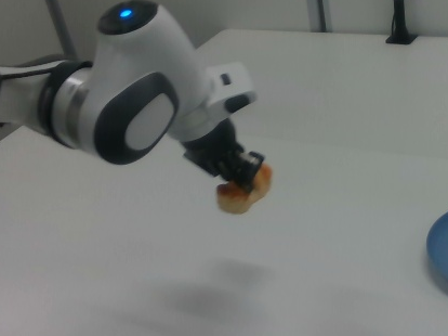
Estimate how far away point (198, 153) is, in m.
0.87
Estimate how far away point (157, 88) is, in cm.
72.1
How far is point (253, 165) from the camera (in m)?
0.90
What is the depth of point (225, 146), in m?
0.87
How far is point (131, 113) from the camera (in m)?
0.70
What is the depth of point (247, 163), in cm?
90.9
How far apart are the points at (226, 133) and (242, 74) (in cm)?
8.3
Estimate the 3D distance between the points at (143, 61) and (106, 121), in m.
0.08
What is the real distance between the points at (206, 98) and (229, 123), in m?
0.08
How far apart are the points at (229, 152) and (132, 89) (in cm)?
21.0
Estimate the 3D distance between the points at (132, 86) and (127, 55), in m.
0.03
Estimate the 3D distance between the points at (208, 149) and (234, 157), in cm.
4.8
